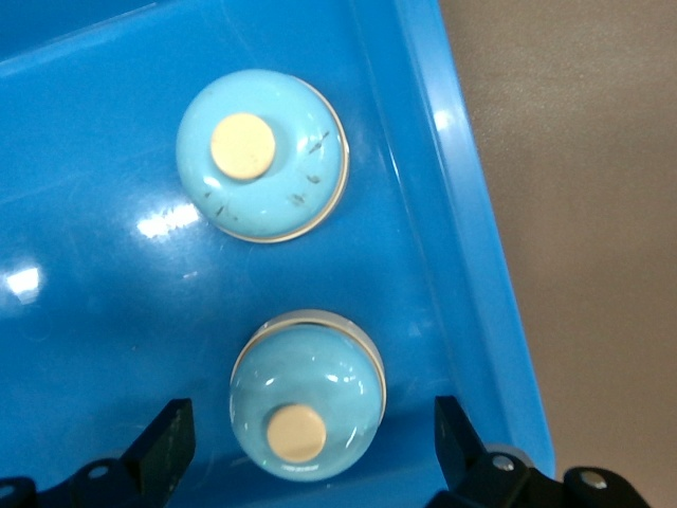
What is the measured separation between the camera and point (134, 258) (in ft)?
0.579

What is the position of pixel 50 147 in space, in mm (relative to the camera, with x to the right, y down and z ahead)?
(-124, -46, 172)

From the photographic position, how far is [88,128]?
6.73 inches

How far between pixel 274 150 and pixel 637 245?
15.3 cm

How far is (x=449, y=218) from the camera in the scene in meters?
0.144

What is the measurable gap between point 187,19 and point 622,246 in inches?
7.95

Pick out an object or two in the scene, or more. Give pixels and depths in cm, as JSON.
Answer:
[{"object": "light-blue bell", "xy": [307, 397], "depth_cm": 14.0}, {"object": "tray", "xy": [107, 318], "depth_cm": 18.0}]

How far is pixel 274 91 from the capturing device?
134 mm

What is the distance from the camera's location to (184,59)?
0.166 m

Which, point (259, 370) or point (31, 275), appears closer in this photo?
point (259, 370)

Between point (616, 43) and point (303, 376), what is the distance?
177mm

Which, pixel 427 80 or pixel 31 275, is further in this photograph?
pixel 31 275

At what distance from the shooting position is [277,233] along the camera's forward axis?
0.145m

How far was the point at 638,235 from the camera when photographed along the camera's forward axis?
0.554ft

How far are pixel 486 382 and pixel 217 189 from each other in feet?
0.395

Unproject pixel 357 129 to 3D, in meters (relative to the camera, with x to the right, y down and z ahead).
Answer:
(0.007, -0.051, 0.167)

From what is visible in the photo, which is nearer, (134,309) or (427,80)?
(427,80)

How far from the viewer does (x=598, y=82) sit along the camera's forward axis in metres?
0.163
